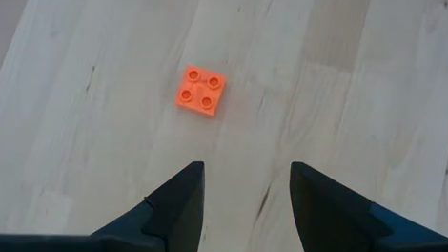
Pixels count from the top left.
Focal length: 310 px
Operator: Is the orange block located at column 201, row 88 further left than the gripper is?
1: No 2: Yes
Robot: 2: Yes
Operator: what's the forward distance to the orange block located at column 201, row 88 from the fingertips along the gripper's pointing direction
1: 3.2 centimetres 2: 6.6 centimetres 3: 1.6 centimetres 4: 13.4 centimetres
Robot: 4: 13.4 centimetres
